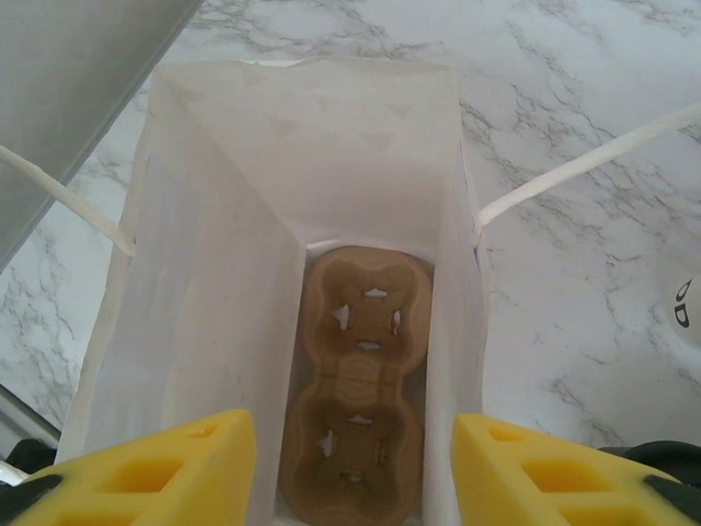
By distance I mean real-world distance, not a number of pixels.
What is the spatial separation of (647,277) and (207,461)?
0.41 metres

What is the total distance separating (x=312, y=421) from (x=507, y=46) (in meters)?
0.42

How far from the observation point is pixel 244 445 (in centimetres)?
8.6

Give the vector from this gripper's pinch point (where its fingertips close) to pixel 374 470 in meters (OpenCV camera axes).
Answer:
(0.018, 0.125, 0.245)

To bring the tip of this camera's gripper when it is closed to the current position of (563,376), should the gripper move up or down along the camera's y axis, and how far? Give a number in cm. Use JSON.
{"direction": "down", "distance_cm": 5.6}

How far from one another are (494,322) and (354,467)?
16.9cm

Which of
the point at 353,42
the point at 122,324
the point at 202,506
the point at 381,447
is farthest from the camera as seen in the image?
the point at 353,42

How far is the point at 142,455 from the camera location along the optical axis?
0.07 metres

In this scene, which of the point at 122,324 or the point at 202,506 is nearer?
the point at 202,506

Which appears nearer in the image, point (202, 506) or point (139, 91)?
point (202, 506)

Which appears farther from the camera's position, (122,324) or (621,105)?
(621,105)

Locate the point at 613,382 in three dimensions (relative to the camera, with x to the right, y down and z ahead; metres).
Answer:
(0.215, 0.095, 0.350)

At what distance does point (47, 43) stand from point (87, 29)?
5.0 cm

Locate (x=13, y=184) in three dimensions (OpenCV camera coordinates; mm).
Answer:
(-383, -93, 487)

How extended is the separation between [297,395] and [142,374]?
21.0 cm

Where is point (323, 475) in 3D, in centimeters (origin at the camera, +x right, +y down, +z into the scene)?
(-2.1, 16.4, 33.8)

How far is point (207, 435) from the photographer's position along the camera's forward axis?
0.259 ft

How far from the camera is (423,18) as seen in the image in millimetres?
484

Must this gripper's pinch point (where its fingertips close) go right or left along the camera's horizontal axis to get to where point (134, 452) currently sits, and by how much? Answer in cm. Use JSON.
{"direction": "left", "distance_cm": 3.6}

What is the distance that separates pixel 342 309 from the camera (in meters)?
0.39

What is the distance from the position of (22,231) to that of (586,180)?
0.60 metres

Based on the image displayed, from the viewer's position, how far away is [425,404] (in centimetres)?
33.1

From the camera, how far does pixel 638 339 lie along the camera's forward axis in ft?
1.17

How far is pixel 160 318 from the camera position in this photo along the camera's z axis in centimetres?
16.7

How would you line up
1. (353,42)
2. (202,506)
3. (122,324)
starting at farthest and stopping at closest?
(353,42)
(122,324)
(202,506)

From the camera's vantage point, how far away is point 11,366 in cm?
43.4

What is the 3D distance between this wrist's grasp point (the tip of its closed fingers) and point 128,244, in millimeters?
104
